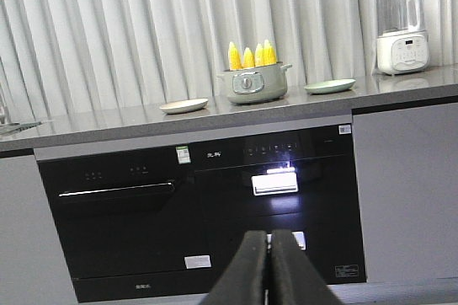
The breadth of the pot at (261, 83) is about 0.12 meters.
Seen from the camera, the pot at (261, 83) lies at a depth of 1.53 meters.
